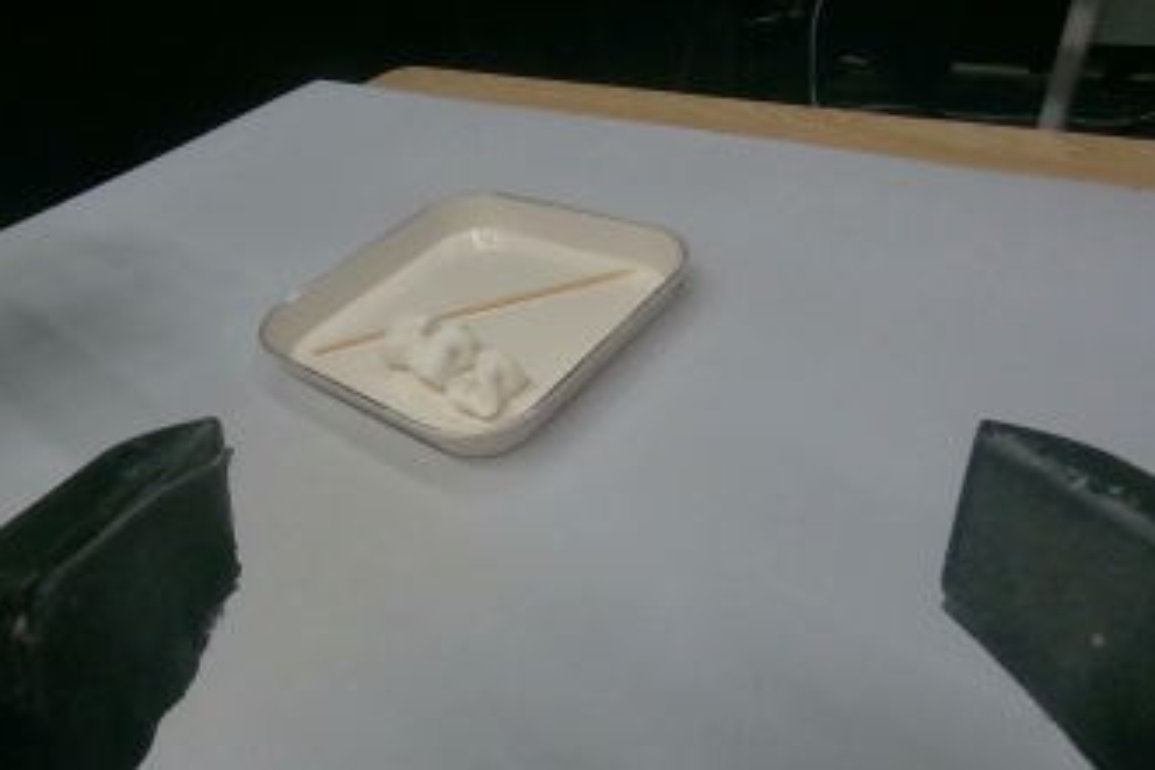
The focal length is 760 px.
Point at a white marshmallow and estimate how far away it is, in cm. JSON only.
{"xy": [491, 383], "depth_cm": 28.8}
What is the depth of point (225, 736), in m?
0.210
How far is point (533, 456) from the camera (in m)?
0.271
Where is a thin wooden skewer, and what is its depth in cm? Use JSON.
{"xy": [558, 288], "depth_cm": 34.6}
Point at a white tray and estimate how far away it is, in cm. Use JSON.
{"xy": [491, 246], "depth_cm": 38.9}
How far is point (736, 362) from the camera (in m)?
0.290
